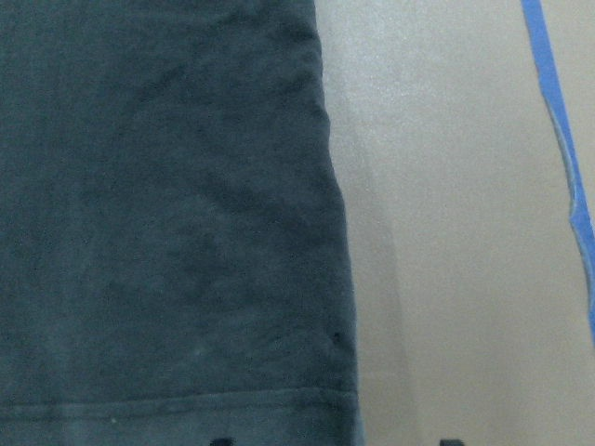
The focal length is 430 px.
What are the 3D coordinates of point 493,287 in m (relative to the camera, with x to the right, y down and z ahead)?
(0.082, 0.028, 0.181)

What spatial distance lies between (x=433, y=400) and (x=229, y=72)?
0.570 ft

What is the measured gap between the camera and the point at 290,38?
0.697ft

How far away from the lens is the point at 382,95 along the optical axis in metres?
0.210

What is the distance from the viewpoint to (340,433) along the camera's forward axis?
162mm

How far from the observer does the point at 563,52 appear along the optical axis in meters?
0.213

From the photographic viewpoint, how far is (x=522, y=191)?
0.193m

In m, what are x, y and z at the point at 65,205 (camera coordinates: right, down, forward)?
(-0.106, -0.007, 0.195)

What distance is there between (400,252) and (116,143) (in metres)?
0.140

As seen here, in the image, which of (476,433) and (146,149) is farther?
(146,149)

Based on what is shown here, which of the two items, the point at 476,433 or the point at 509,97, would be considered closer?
the point at 476,433

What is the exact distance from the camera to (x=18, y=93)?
0.700ft

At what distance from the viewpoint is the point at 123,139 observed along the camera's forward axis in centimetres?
20.3

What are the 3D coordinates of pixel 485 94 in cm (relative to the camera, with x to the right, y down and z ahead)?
(9.1, -6.2, 20.8)

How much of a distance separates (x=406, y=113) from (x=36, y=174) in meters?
0.176

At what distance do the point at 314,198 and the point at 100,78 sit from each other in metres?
0.126

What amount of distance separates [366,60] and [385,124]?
37 millimetres

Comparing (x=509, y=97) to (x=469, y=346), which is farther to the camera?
(x=509, y=97)

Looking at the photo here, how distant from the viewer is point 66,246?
18.9cm

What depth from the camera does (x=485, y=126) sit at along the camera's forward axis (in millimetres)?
203

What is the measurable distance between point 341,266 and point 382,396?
54 mm
